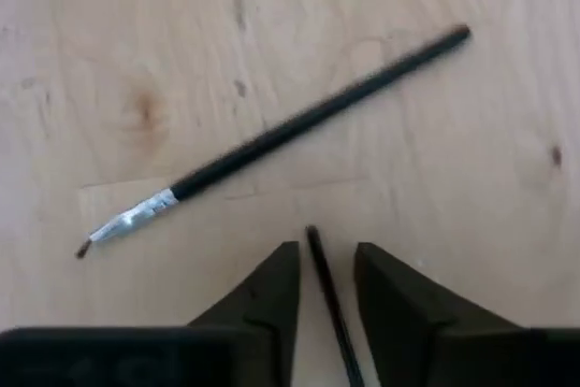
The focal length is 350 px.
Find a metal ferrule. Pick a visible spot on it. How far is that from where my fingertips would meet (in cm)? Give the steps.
Where the fingertips would meet: pixel (325, 256), depth ≈ 10.9 cm
Metal ferrule: pixel (138, 215), depth ≈ 10.3 cm
Forward = object depth - fingertip depth = 10.3 - 10.9 = -0.6 cm
Right of the fingertips ≈ -5.6 cm
Down from the fingertips ≈ -1.3 cm
Straight-line distance = √(forward² + right² + down²) = √((-0.6)² + (-5.6)² + (-1.3)²) = 5.8 cm
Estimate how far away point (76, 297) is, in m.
0.104
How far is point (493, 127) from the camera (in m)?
0.103
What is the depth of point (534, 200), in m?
0.103
